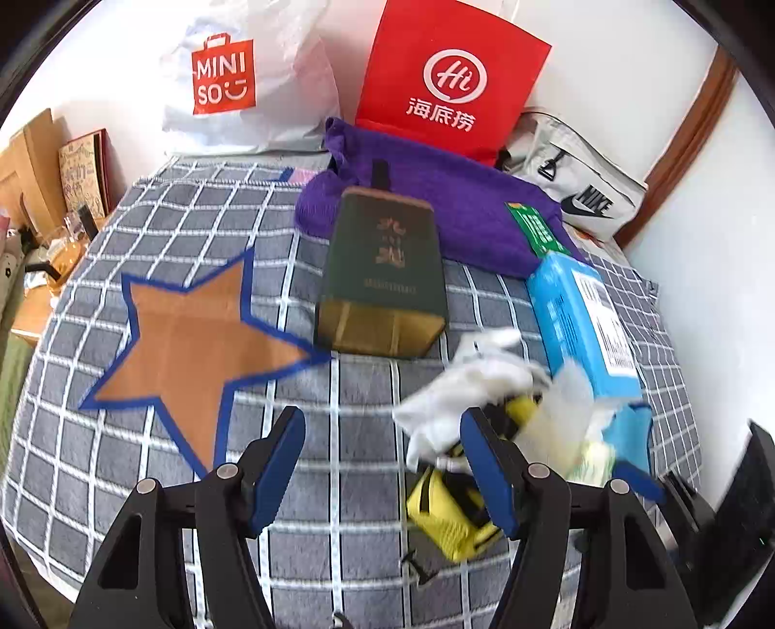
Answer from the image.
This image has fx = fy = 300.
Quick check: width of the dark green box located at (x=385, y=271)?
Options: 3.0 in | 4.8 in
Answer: 3.0 in
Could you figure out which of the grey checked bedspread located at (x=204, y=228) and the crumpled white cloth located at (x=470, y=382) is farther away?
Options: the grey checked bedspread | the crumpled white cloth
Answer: the grey checked bedspread
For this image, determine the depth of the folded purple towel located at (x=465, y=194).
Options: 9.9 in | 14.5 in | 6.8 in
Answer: 14.5 in
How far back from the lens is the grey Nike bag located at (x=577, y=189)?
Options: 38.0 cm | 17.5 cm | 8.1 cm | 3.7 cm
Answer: 38.0 cm
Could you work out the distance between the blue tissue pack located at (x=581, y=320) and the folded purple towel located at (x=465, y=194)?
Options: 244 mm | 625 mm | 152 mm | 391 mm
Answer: 244 mm
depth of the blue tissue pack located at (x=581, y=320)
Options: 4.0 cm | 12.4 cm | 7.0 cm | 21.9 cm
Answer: 21.9 cm
